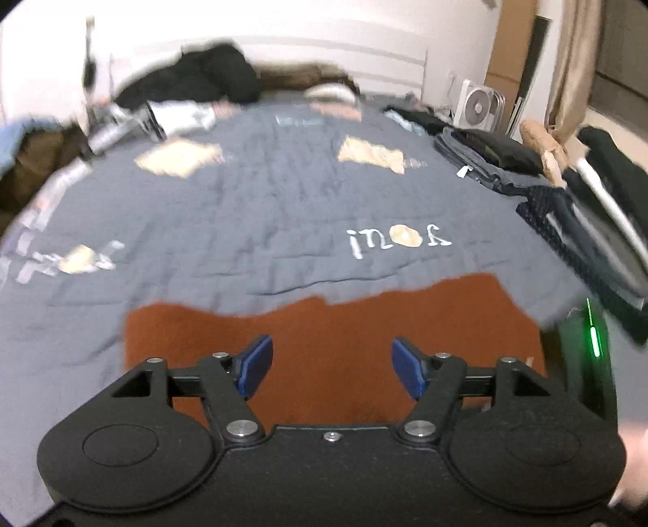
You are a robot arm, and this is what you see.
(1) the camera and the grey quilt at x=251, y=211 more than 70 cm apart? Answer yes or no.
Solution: no
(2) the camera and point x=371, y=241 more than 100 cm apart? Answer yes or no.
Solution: no
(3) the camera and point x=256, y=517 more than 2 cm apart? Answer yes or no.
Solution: yes
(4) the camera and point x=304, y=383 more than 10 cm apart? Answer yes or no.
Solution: yes
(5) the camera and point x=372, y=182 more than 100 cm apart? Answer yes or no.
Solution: no
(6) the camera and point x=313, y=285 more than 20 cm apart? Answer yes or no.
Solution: yes
